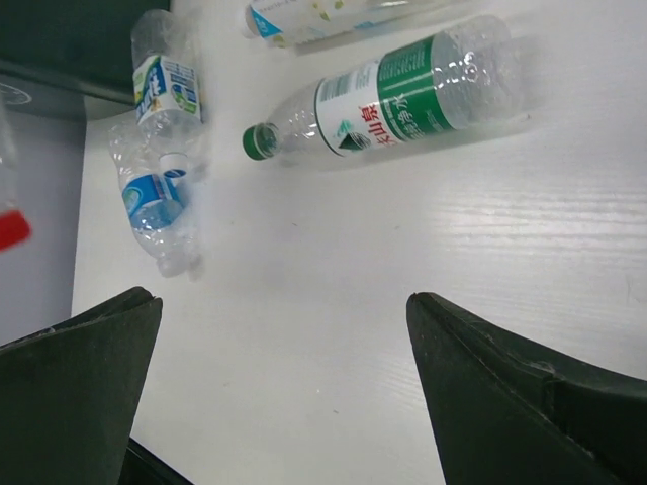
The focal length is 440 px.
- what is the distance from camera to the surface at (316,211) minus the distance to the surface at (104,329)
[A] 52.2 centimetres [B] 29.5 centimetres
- B
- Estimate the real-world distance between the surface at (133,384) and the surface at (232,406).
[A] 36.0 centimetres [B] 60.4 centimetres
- A
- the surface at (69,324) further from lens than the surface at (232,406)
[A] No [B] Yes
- A
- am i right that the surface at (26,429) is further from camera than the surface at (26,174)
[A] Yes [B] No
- B
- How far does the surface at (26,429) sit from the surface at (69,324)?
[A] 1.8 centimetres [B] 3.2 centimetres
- B
